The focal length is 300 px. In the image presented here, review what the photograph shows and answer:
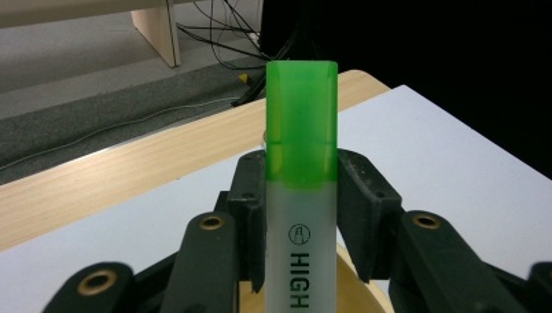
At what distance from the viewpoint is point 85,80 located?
1.470 metres

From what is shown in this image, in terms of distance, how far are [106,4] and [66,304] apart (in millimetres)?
1576

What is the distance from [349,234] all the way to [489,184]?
1.216 feet

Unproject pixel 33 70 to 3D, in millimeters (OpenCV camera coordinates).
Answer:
(-1215, -430, 1477)

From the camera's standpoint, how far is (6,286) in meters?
0.232

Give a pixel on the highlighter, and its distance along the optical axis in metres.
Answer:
(301,188), 0.087 metres

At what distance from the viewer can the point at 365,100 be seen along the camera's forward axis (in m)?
0.456

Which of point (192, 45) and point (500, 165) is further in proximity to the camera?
point (192, 45)

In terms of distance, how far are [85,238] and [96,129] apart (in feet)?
3.832

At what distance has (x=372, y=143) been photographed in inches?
15.50

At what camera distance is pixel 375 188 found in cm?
7.6

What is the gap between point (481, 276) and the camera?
0.171ft

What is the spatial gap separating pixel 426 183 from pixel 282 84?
0.325 m

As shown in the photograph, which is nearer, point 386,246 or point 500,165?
point 386,246

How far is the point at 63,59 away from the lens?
5.158ft

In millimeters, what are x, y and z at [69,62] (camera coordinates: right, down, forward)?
(-1092, -497, 1558)

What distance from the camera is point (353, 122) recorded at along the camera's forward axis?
16.43 inches

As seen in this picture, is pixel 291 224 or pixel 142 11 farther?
pixel 142 11
